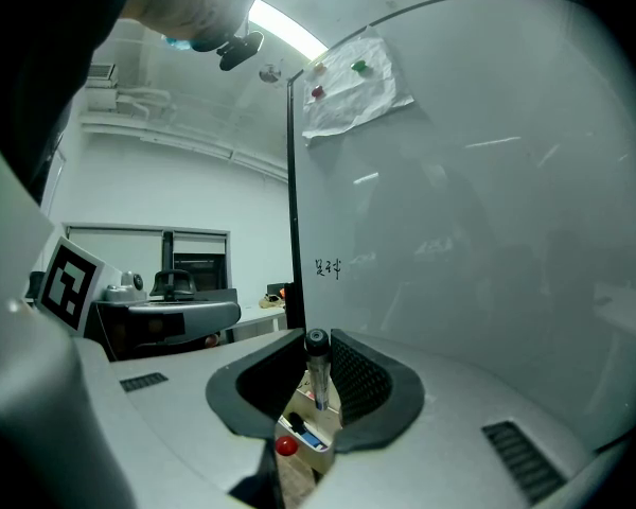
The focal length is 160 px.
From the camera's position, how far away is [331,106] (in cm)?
23.3

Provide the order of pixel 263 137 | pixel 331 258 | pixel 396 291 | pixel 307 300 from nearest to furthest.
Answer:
pixel 396 291
pixel 331 258
pixel 307 300
pixel 263 137

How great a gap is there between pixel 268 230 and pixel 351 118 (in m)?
2.417

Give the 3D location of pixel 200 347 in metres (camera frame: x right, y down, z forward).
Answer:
(-0.124, 0.098, 0.134)

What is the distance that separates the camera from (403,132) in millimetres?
162

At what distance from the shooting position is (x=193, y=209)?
69.17 inches

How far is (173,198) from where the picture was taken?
1.571m

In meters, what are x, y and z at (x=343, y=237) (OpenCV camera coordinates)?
(0.036, -0.025, 0.222)

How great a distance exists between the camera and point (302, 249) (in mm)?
276

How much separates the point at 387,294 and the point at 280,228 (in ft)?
8.443

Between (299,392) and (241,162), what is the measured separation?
8.773 feet

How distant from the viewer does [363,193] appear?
20.3 cm

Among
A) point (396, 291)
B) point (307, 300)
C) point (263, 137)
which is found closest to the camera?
point (396, 291)

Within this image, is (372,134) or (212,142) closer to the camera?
(372,134)

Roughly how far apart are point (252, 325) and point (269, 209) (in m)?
1.796

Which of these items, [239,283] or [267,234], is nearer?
[239,283]

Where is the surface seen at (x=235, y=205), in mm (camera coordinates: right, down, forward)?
(-1205, -725, 2154)

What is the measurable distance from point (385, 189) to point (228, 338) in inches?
103.43

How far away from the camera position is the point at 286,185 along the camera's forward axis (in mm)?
2786

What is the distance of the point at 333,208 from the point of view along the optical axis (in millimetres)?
234

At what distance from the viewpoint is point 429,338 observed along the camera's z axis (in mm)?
146

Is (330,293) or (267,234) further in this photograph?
(267,234)

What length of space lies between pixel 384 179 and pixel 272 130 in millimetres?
2998
